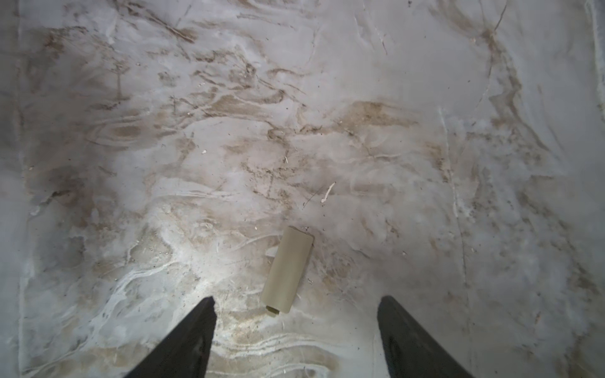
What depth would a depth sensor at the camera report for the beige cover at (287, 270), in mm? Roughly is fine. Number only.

167

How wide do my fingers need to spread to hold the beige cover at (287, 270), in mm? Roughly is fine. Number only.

26

